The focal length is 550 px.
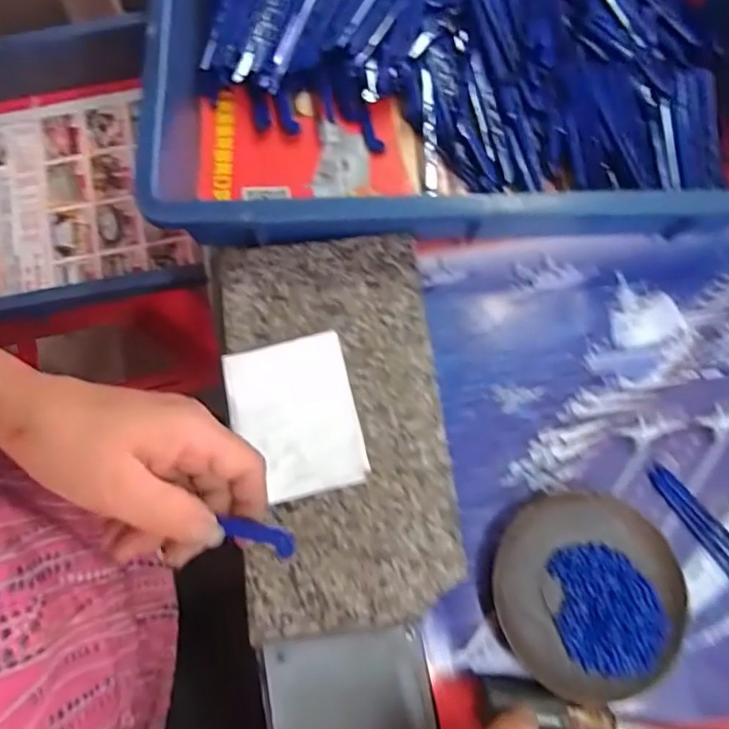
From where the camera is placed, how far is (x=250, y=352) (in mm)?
347

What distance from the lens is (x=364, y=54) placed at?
39.8cm

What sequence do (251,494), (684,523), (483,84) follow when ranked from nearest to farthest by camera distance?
(251,494) < (684,523) < (483,84)

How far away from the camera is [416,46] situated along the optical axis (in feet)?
1.33

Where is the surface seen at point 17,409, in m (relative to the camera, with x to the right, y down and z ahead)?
(-0.155, 0.019, 0.245)

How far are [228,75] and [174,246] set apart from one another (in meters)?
0.22

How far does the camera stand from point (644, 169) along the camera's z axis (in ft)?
1.30

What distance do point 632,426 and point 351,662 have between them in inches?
9.36

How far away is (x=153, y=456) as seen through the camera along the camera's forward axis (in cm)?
25.5

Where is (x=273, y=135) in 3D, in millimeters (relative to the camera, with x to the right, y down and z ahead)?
(-70, -178, 409)

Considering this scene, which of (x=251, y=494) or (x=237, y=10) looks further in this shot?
(x=237, y=10)

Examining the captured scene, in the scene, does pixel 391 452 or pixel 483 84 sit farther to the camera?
pixel 483 84

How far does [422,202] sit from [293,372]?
0.433ft

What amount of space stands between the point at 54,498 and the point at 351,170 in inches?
11.67

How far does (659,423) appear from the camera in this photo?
38.0cm

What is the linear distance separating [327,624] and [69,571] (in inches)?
5.72

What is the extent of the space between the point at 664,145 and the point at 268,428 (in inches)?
13.93

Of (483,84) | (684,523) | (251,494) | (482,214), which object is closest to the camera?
(251,494)

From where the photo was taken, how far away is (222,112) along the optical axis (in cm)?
41.3

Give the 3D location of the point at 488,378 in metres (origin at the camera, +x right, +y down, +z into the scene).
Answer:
(0.087, 0.008, 0.383)

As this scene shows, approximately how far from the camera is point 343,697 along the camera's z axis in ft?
1.10

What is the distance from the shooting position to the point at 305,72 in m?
0.41

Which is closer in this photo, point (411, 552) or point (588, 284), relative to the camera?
point (411, 552)
